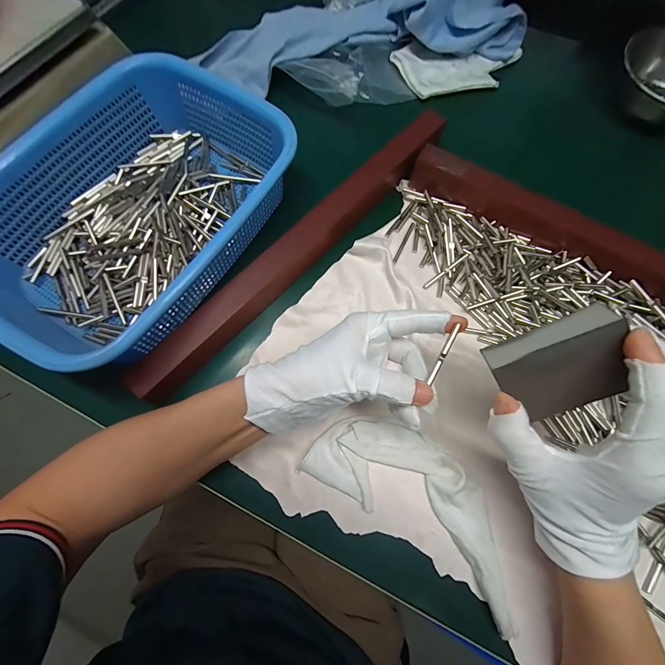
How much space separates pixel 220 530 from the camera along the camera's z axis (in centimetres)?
45.6

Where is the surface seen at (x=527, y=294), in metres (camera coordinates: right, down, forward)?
(0.183, -0.036, 0.295)

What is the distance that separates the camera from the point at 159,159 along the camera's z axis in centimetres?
35.2

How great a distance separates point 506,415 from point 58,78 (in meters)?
0.448

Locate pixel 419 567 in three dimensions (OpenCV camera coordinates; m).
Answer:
(0.070, 0.189, 0.252)

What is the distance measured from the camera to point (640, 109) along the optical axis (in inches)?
14.58

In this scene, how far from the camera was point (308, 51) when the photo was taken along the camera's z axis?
0.372 m

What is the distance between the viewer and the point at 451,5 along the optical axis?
37.3cm

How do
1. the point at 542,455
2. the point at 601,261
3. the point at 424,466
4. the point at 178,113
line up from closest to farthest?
1. the point at 542,455
2. the point at 424,466
3. the point at 601,261
4. the point at 178,113

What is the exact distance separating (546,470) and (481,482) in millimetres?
88

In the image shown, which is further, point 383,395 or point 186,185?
point 186,185

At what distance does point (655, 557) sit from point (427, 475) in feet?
0.601

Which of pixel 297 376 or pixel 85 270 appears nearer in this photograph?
pixel 297 376

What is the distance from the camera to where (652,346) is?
15.5 cm

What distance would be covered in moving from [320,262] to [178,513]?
1.311ft

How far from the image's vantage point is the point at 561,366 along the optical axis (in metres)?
0.177

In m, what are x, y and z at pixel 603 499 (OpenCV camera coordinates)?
(0.143, 0.088, 0.166)

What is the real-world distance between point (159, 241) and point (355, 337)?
0.721 ft

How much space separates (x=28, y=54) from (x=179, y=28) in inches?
12.58

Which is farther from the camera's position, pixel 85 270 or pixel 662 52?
pixel 662 52

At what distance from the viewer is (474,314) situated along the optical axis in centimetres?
30.8

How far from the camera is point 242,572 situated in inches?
14.84

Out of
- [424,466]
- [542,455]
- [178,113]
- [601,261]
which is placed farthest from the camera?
[178,113]
